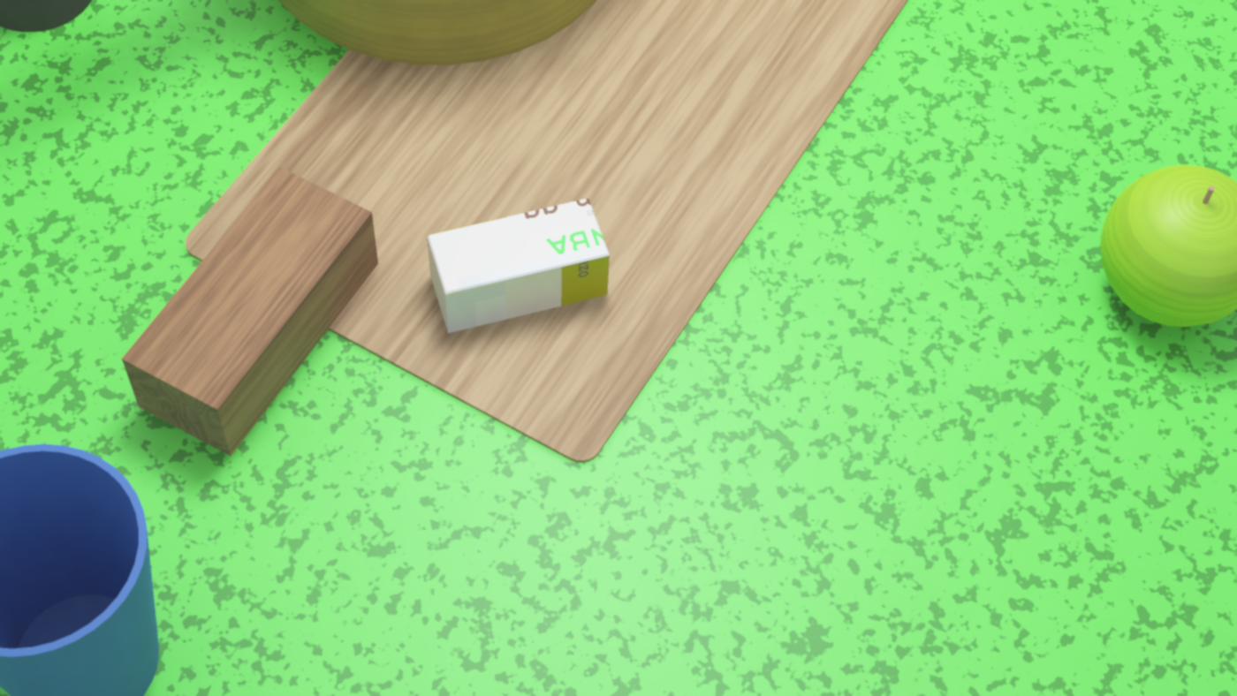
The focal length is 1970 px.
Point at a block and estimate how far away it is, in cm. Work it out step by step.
Position in the image: (253, 311)
Endpoints: (166, 420), (337, 196)
Size in pixels = √((337 - 166)² + (420 - 196)²) = 282 px
True size ≈ 12.4 cm
Depth = focal length × true size / size in pixels = 1970 × 12.4 / 282 = 86.6 cm
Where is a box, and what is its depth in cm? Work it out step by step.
Position in the image: (519, 265)
Endpoints: (433, 285), (604, 244)
Size in pixels = √((604 - 433)² + (285 - 244)²) = 176 px
True size ≈ 7.8 cm
Depth = focal length × true size / size in pixels = 1970 × 7.8 / 176 = 87.3 cm
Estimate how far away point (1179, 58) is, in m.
0.99
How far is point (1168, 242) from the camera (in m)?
0.85
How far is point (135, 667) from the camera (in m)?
0.76
